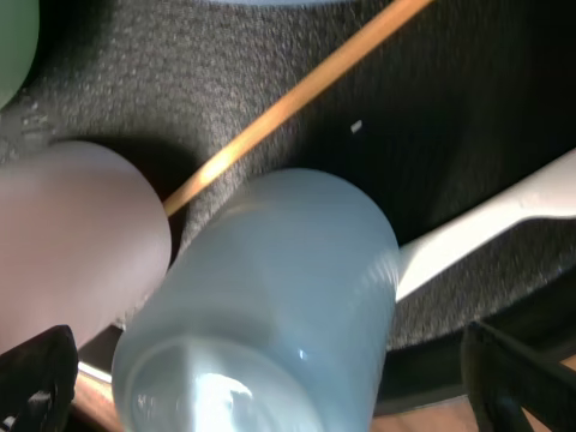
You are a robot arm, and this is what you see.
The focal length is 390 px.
**If this photo were mirrored by mistake, on which side of the white utensil at (533,204) would the thin wooden stick at (293,101) appear, left or right?**
right

**After rotating this photo by 360 degrees, is the white utensil at (533,204) to the right or left of the light-blue cup at (269,301)?**
right

**Which way does the pink cup at (18,264) slide in the picture if it's pulled toward the thin wooden stick at (293,101), right or left?**
right

**For the pink cup at (18,264) to come late in a sideways sweep across the picture, which side should the sweep start on, right or left?**
right

**Picture a shutter sliding down over the image from the top. Which gets covered first: the thin wooden stick at (293,101) or the white utensil at (533,204)?**
the thin wooden stick

